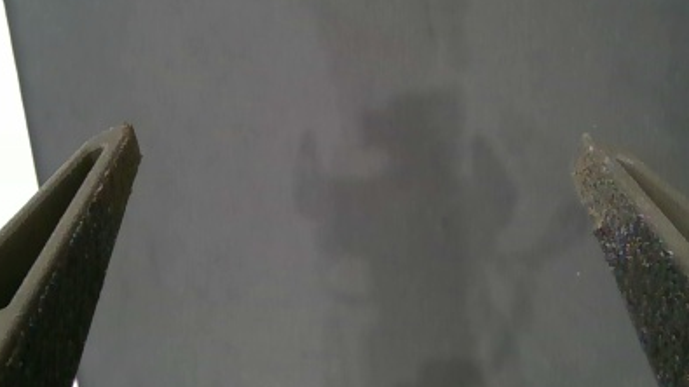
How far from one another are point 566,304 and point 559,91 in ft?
0.428

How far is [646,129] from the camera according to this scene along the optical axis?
336 millimetres

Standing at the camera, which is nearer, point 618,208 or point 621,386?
point 618,208

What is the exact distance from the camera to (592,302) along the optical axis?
1.176 ft

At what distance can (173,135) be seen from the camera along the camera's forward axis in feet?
1.205

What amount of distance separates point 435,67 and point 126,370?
0.300 metres

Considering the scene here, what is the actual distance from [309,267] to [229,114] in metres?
0.113

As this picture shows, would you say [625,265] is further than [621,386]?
No

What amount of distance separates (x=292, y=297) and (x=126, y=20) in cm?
21.3

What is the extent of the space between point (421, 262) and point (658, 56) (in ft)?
0.597

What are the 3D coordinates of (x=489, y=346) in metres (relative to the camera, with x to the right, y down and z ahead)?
(0.091, 0.097, 0.371)

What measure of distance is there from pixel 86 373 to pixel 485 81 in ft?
1.128

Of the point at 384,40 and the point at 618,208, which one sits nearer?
the point at 618,208

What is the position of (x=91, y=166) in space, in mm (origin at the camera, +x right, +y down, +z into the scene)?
(-48, -5, 104)

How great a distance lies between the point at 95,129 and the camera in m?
0.371

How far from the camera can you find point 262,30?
34.8cm

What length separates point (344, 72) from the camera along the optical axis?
0.348 m

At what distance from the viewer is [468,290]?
0.366 m

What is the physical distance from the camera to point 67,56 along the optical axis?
363mm

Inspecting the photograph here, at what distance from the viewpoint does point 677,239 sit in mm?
96

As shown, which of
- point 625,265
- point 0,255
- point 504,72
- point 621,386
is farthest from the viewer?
point 621,386

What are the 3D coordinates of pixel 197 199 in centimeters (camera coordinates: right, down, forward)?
(-9.8, 0.4, 37.4)

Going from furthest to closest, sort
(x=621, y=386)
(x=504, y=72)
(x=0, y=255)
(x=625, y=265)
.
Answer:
(x=621, y=386) > (x=504, y=72) > (x=625, y=265) > (x=0, y=255)
